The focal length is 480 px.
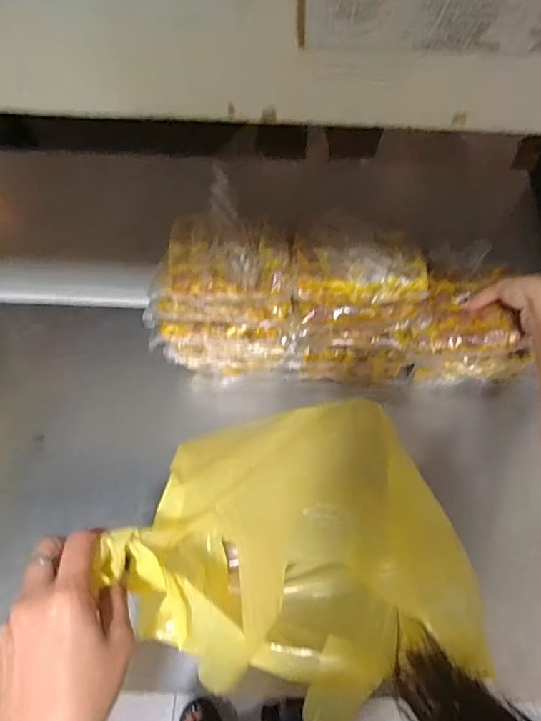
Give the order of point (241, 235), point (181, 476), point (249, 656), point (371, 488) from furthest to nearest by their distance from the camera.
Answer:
point (241, 235)
point (371, 488)
point (181, 476)
point (249, 656)

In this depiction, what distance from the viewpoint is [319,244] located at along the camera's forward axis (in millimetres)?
537

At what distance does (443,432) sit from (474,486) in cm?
9.6

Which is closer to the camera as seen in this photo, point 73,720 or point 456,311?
point 73,720

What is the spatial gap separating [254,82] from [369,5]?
120 mm

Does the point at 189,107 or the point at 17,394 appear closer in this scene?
the point at 189,107

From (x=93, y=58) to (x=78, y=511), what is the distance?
1.538 feet

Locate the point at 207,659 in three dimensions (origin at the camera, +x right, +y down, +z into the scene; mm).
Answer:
(-44, 215, 326)

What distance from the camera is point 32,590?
276 millimetres

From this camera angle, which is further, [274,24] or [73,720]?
[274,24]

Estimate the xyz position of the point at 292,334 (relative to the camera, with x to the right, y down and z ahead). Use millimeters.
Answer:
(29, -29, 572)

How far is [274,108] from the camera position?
497mm

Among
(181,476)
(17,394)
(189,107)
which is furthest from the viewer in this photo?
(17,394)

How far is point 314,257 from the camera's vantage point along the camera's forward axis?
1.735ft

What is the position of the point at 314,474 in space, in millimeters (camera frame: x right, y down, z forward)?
(45, 113, 453)

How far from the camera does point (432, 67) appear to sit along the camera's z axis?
1.468 ft

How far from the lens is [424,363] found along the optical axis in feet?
1.910

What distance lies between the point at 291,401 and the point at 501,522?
0.360 metres

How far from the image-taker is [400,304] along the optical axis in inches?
20.99

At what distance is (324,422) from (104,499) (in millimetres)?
294

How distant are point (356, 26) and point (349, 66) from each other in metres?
0.030

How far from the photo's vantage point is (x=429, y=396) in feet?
2.172

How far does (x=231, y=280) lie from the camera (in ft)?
1.714
